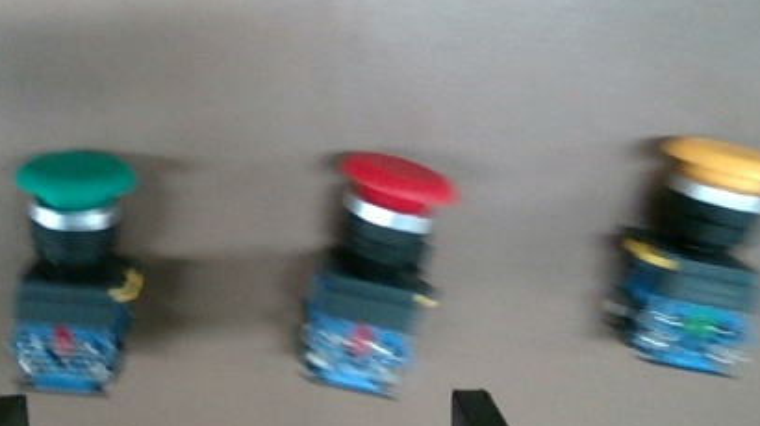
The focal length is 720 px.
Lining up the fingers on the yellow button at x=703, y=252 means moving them 15.5 cm right and 1.2 cm up.
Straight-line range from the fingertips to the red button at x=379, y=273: 8.8 cm.
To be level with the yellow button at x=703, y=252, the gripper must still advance 8.3 cm.
